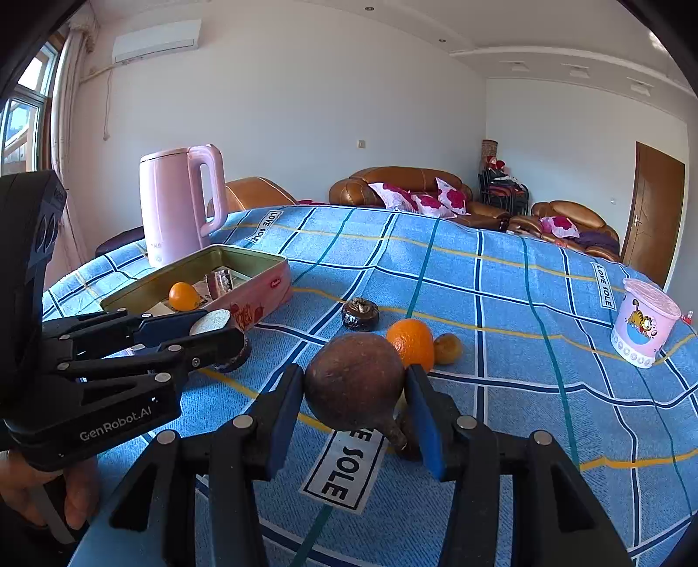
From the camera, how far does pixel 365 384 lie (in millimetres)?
104

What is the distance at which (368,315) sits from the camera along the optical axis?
0.254 metres

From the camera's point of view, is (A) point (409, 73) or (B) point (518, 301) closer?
(B) point (518, 301)

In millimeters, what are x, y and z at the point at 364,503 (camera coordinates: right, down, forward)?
(7, 111, 116)

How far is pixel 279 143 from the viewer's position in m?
2.094

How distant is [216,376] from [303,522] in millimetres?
137

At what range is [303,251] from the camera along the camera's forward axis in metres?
0.431

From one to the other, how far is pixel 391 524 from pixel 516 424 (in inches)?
4.47

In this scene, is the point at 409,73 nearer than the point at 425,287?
No

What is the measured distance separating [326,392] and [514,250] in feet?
1.290

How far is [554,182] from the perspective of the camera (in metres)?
2.811

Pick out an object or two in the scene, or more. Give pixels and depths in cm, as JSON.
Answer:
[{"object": "brown round fruit", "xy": [354, 388], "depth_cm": 10.3}, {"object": "small yellowish fruit", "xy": [447, 348], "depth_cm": 20.8}]

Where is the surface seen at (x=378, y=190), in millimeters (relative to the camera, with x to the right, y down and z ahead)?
(248, -1020, 2334)

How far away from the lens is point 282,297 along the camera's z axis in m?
0.297

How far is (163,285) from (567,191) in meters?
4.398

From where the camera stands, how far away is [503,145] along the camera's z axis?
10.807 feet

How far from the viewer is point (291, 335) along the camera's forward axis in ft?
0.810

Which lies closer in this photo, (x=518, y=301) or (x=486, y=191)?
(x=518, y=301)
